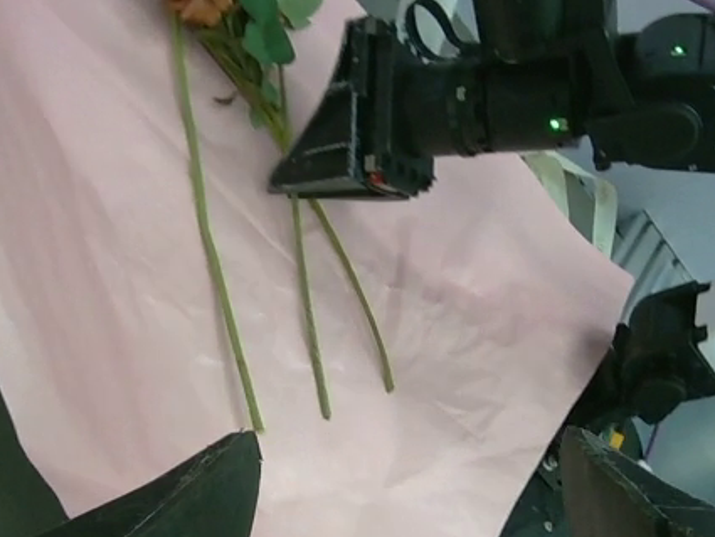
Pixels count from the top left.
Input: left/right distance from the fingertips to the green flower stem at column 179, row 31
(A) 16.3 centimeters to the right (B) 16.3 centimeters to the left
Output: B
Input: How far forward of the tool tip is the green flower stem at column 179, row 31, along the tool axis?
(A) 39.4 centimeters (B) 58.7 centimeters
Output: A
